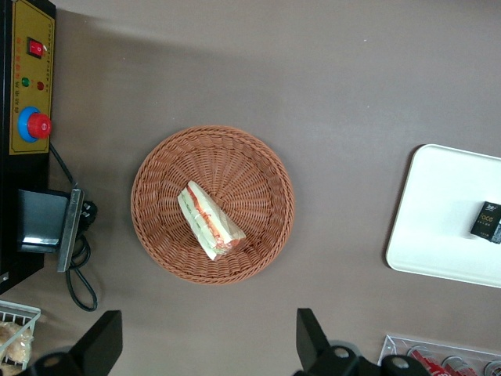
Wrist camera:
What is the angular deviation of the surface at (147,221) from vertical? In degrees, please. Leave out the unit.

37

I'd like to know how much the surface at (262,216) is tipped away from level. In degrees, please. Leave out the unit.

9

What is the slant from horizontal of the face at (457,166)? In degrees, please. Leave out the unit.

0

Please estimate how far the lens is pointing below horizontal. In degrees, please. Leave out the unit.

82

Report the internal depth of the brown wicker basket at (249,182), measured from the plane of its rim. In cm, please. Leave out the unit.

4.5

